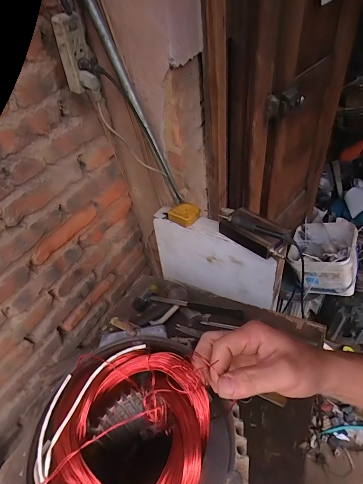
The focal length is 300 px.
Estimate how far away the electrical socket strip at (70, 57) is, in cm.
58.4
